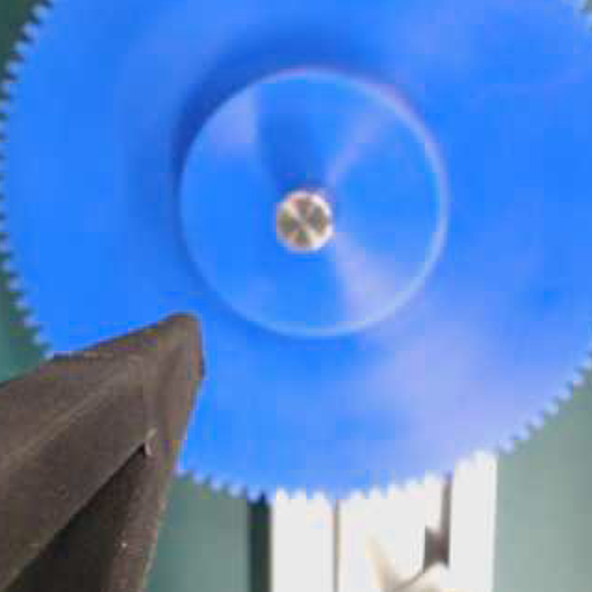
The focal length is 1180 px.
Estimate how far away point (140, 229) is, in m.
0.282
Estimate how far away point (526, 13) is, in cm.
27.1
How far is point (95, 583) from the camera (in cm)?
13.2
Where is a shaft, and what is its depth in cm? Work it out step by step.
Pixel: (301, 219)
Opposite edges: (305, 190), (305, 251)
Apparent size = 251 − 190 = 61 px
True size ≈ 1.3 cm
Depth = focal length × true size ÷ apparent size = 1180 × 1.3 ÷ 61 = 25.1 cm
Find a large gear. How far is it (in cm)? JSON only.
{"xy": [316, 180], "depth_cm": 27.0}
